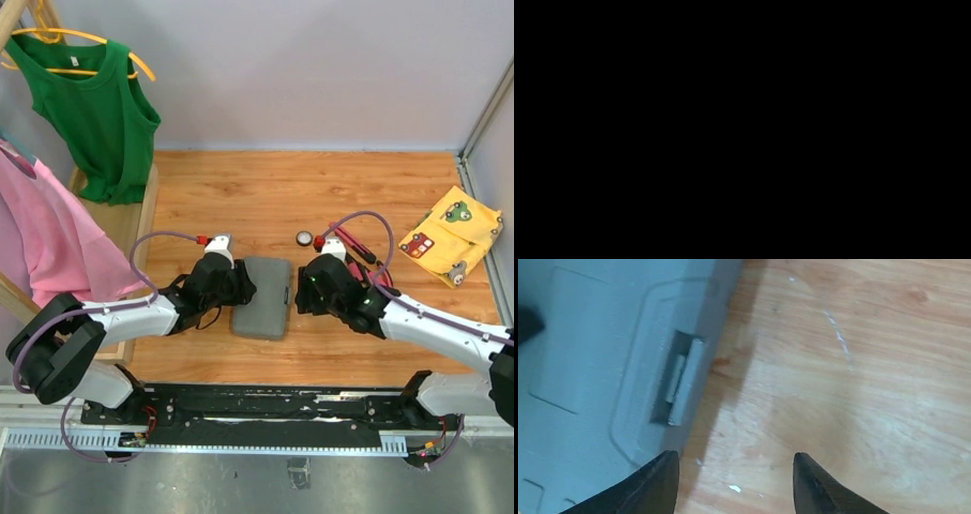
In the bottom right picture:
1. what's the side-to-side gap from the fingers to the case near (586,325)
0.072 m left
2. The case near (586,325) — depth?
around 0.182 m
